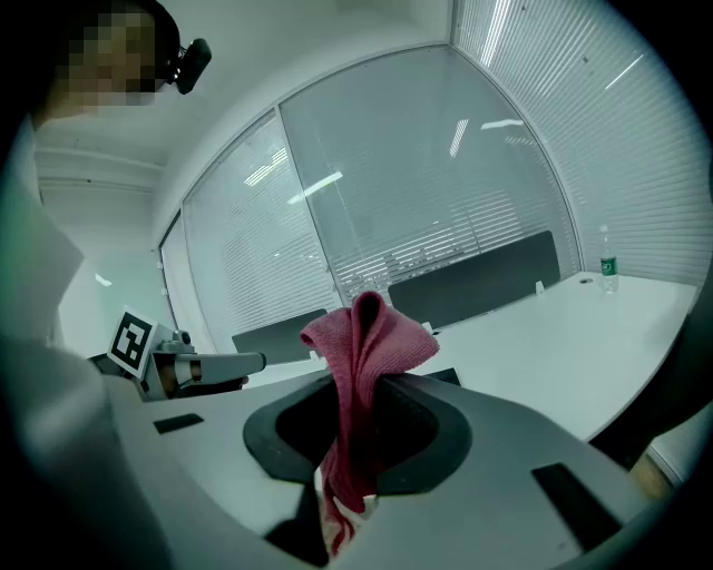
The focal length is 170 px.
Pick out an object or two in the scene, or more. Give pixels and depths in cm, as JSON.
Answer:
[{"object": "cloth", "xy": [362, 383], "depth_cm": 8.5}]

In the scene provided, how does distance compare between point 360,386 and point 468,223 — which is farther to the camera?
point 468,223

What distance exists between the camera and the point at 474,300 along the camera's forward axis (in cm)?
61.8

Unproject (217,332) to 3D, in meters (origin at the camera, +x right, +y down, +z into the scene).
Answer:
(-1.121, 0.359, 1.070)

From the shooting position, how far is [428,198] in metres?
0.65

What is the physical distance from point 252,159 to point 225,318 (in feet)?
3.67

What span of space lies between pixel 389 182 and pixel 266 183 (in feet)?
2.32

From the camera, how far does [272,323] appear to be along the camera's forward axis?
3.031 feet

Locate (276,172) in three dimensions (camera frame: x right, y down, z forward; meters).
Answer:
(-0.478, -0.661, 0.798)

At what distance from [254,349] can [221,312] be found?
42.9cm

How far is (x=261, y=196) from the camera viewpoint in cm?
83.9

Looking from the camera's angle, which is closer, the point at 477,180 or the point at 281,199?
the point at 477,180

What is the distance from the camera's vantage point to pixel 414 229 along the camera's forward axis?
0.68m

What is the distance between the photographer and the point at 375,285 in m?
0.75

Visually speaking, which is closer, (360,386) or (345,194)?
(360,386)

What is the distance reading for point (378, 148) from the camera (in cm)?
66.5

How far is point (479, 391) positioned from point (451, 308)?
1.292 feet

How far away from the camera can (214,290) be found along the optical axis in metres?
1.02
